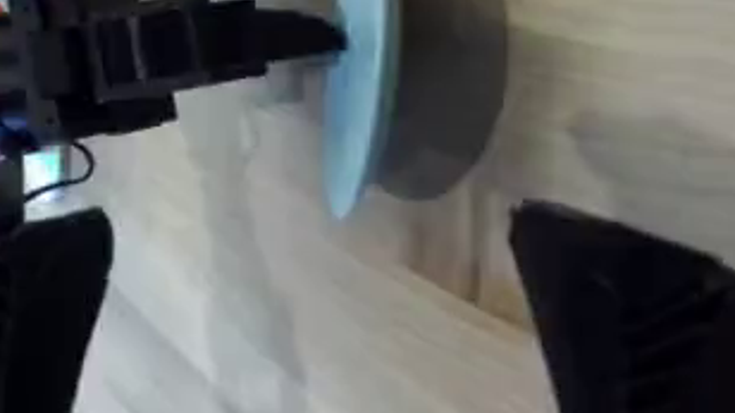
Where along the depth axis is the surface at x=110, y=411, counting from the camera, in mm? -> 685 mm
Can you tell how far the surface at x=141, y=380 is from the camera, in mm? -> 626 mm
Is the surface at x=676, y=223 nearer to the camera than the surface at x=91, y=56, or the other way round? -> The surface at x=676, y=223
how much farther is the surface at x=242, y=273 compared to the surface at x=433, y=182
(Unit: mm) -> 137 mm
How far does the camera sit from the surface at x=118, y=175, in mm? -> 617 mm
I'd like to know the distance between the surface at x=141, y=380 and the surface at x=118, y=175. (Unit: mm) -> 149 mm
